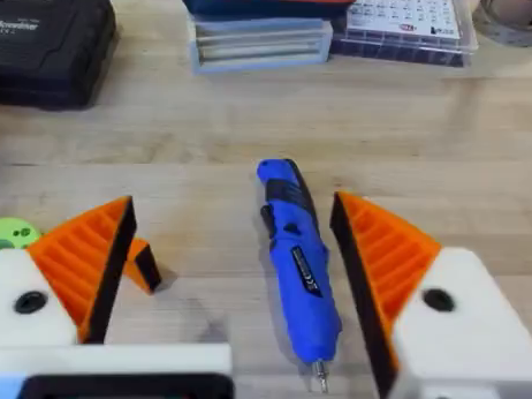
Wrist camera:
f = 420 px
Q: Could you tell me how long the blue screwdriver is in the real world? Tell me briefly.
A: 21.0 cm end to end.
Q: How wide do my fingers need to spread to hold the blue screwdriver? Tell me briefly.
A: Maybe 4.5 cm.
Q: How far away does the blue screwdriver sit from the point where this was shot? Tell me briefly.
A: Depth: 38.5 cm.
